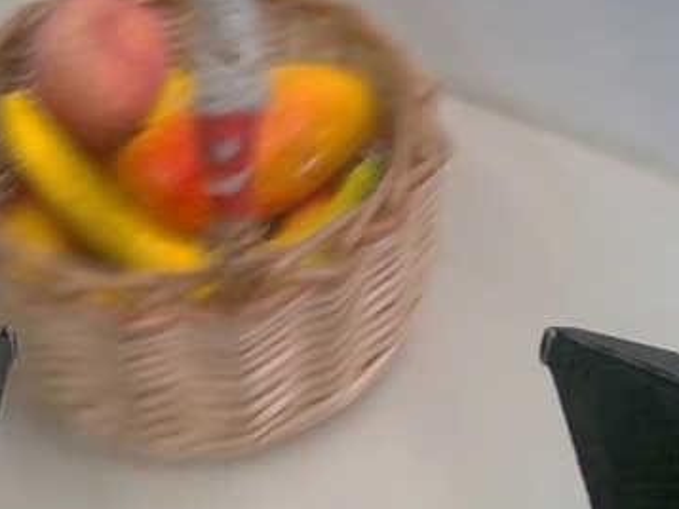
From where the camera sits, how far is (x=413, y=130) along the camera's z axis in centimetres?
27.8

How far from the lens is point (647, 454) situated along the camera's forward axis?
8.3 cm

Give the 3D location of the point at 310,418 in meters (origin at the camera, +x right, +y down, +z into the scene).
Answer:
(-0.011, 0.063, 0.288)

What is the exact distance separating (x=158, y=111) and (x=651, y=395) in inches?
10.14

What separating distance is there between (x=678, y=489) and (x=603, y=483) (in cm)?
1.5

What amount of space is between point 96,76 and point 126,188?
0.048 meters

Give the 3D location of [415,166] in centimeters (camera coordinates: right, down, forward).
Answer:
(2.5, -3.0, 26.6)

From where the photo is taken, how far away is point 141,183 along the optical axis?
10.99 inches

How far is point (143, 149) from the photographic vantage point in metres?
0.284

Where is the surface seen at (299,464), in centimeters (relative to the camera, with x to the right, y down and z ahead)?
(-1.6, 8.1, 29.0)

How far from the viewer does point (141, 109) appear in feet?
0.985

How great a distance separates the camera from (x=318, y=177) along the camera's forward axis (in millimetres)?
298

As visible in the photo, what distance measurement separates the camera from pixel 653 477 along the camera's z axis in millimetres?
81

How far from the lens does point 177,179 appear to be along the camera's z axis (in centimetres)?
27.3

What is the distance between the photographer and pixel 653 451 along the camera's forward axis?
0.082m
